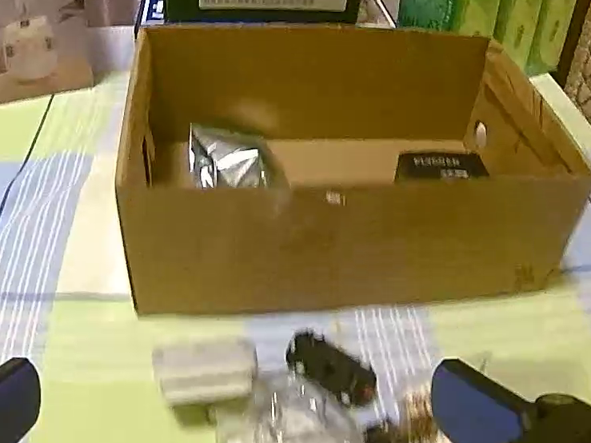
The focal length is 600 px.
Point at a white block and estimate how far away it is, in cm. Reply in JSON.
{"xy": [205, 371], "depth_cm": 34.4}
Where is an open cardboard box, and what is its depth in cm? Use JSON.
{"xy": [332, 256], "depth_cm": 39.8}
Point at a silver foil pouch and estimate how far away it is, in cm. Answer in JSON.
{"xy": [225, 157], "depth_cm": 50.4}
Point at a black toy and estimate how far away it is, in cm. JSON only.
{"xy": [329, 365], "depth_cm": 38.9}
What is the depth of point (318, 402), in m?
0.35
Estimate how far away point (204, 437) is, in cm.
36.6
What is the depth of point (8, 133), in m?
0.59
